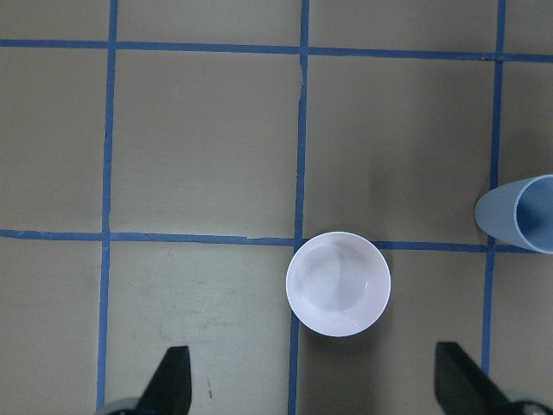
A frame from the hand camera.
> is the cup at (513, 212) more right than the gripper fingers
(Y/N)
Y.
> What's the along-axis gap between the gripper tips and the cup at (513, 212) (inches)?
9.5 in.
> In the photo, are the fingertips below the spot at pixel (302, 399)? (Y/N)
N.
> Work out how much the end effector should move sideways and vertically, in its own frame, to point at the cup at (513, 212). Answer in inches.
Right 8.6 in; up 1.1 in.
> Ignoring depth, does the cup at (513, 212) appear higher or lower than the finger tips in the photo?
Higher.
